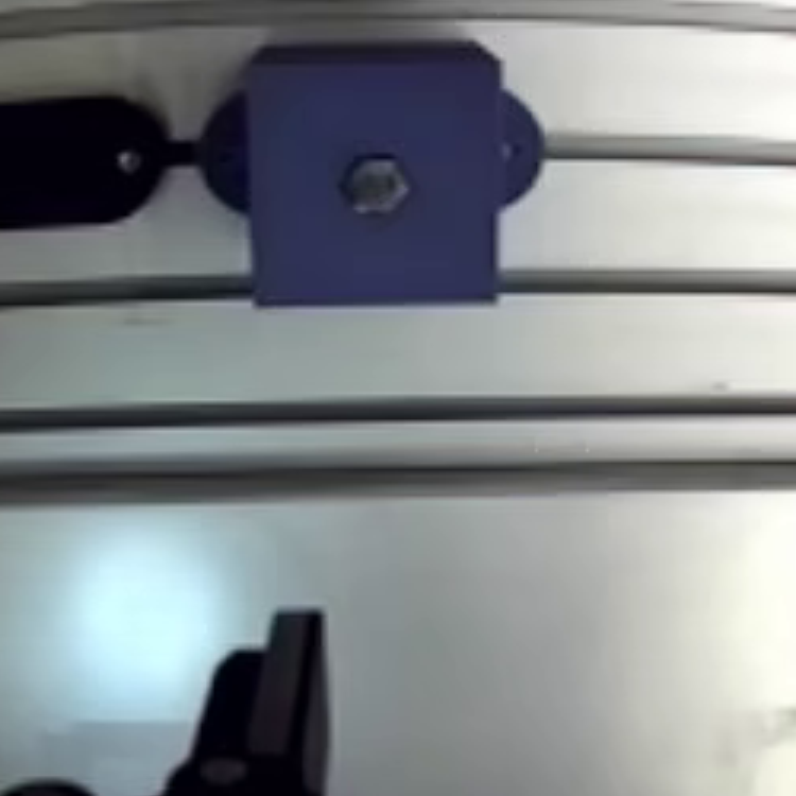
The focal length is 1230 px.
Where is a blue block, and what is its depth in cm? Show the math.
Position in the image: (355, 103)
Edge pixels: (249, 175), (504, 175)
Size in the image = 504 - 249 = 255 px
True size ≈ 7.5 cm
Depth = focal length × true size / size in the image = 1230 × 7.5 / 255 = 36.2 cm
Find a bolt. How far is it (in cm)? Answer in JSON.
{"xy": [377, 186], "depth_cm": 35.2}
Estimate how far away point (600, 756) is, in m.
0.526
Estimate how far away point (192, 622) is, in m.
0.483
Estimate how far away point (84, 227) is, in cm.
41.2
